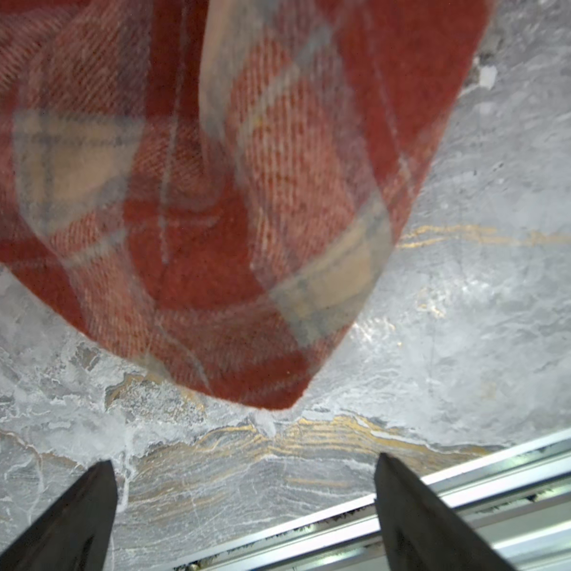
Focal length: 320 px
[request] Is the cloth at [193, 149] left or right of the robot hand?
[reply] left
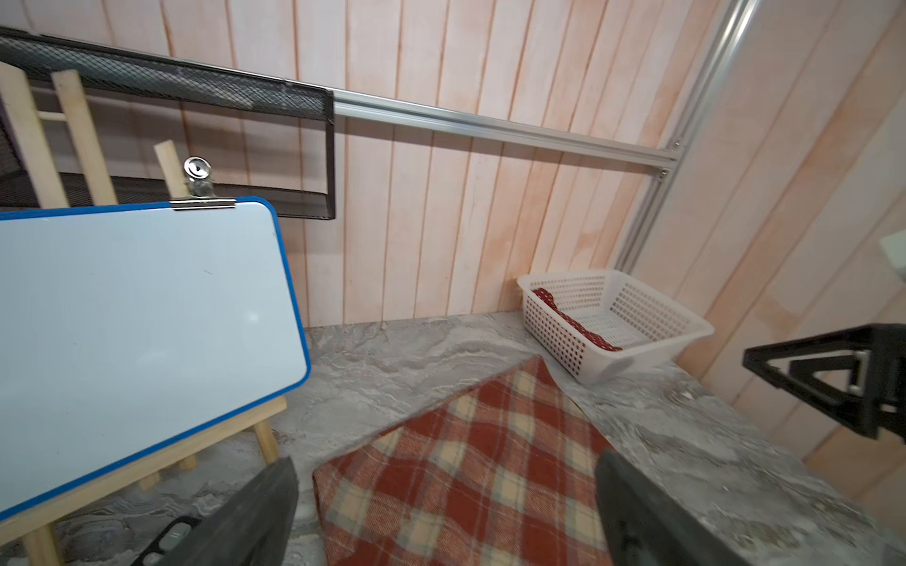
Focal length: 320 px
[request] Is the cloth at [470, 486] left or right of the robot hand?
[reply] right
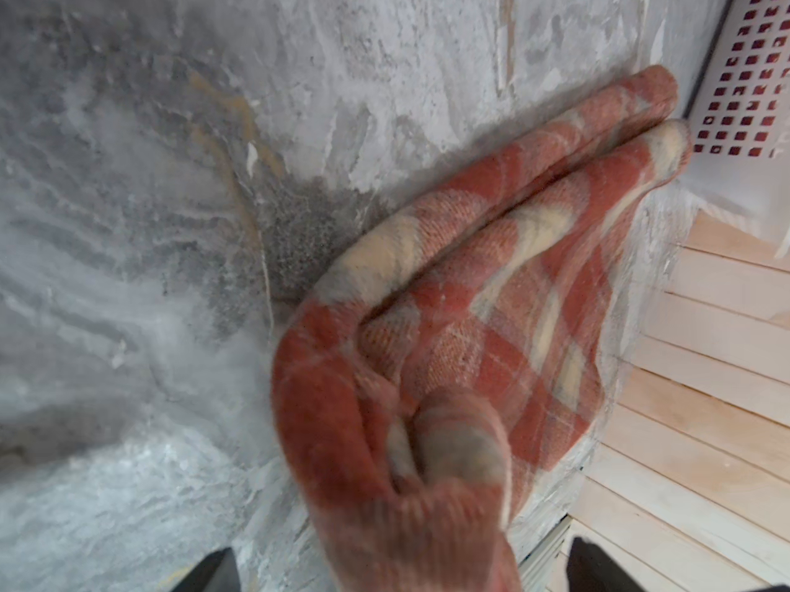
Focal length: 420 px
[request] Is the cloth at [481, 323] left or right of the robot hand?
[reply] right
